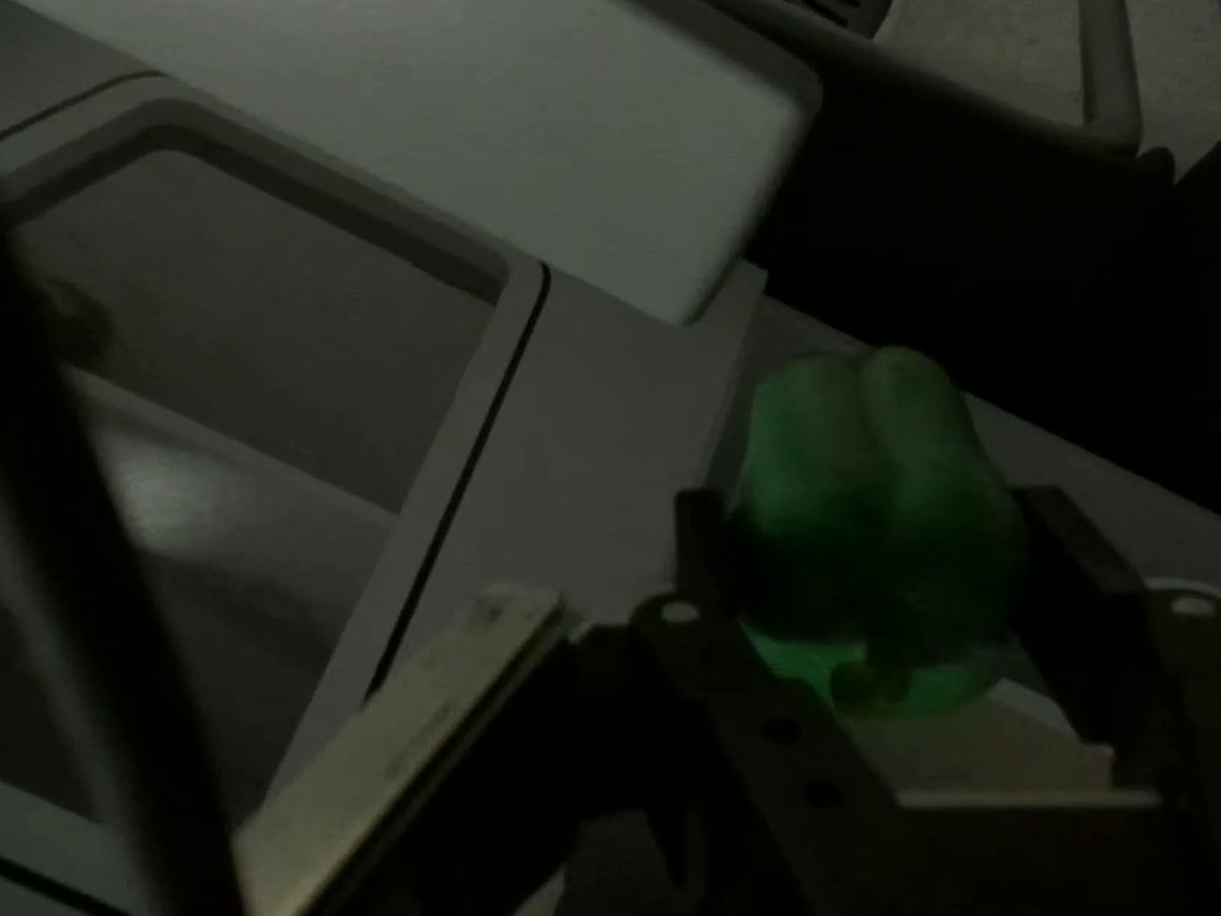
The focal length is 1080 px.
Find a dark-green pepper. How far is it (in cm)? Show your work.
Position in the image: (881, 459)
Endpoints: (727, 531), (1027, 531)
Apparent size = 1027 - 727 = 300 px
True size ≈ 4.3 cm
Depth = focal length * true size / apparent size = 1080 * 4.3 / 300 = 15.5 cm
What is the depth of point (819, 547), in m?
0.15
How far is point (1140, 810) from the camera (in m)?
0.10
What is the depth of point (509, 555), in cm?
27.7
